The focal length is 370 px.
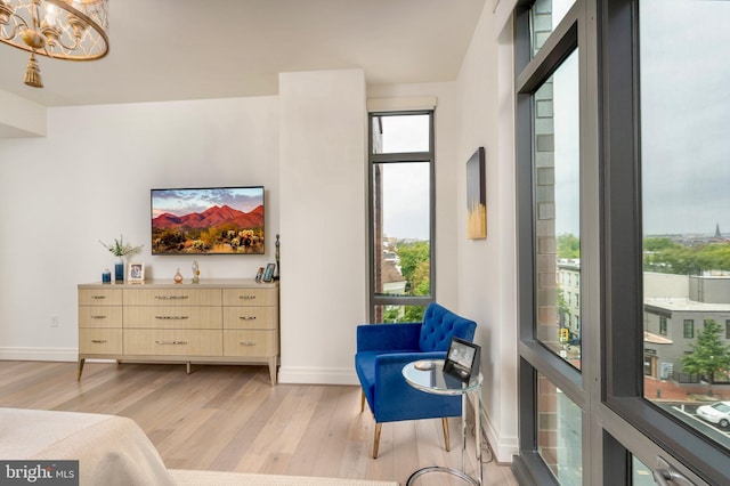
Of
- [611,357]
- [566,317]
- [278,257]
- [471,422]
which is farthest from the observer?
[278,257]

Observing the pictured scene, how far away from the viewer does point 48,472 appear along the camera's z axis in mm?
1160

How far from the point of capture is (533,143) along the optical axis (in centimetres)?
206

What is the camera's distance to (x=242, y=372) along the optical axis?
383cm

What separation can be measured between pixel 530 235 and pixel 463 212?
130 centimetres

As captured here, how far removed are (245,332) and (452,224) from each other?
2.31 metres

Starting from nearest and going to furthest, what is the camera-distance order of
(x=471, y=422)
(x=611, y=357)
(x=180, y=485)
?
1. (x=611, y=357)
2. (x=180, y=485)
3. (x=471, y=422)

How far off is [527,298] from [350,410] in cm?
168

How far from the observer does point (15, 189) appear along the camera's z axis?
14.1 ft

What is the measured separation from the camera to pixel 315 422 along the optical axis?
271 cm

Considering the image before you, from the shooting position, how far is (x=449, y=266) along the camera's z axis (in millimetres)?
3791

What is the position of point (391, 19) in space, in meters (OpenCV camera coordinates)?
(0.20, -1.64, 2.70)

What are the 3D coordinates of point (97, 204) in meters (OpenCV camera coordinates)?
(-3.08, -0.44, 4.22)

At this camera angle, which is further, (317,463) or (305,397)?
(305,397)

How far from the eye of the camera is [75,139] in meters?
4.23

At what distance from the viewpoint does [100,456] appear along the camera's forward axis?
1.27m

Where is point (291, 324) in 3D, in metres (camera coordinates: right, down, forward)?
(-0.71, 0.78, 3.52)

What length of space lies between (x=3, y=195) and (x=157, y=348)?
2.80 metres

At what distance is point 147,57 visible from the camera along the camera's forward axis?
3154 millimetres

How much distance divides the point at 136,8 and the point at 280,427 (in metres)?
3.06

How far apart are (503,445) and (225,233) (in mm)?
3223

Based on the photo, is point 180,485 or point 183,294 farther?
point 183,294

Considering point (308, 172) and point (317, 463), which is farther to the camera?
point (308, 172)
